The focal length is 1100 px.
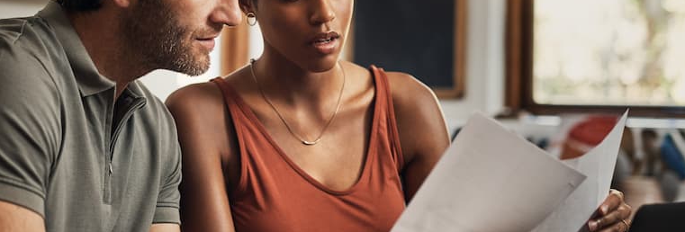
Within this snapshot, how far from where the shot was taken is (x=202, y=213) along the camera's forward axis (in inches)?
47.8

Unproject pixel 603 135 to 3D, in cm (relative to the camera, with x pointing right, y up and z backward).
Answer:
(81, -6, -347)

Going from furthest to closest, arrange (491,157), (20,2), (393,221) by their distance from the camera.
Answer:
(20,2) > (393,221) > (491,157)

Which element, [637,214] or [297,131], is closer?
[637,214]

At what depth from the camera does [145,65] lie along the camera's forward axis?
1.11m

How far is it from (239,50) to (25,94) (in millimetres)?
3585

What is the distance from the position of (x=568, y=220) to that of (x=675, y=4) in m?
3.00

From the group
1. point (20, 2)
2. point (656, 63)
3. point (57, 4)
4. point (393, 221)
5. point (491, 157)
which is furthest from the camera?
point (656, 63)

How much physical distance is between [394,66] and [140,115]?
315 centimetres

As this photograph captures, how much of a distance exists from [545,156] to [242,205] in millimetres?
462

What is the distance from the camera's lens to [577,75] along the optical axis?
404 cm

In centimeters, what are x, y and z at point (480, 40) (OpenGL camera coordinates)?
(51, 28, -410)

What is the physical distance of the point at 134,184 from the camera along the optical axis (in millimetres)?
1134

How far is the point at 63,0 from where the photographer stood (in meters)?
1.12

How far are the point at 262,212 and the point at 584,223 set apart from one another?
0.37 metres

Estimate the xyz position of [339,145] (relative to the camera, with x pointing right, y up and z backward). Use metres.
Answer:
(0.00, -0.04, -1.36)

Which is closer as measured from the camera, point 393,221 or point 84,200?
point 84,200

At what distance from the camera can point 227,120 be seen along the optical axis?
51.1 inches

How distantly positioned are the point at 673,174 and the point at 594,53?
2.70 feet

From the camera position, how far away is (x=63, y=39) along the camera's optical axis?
3.47ft

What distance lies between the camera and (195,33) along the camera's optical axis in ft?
3.64

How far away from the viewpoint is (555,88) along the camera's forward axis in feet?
13.4

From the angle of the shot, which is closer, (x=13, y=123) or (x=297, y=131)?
(x=13, y=123)
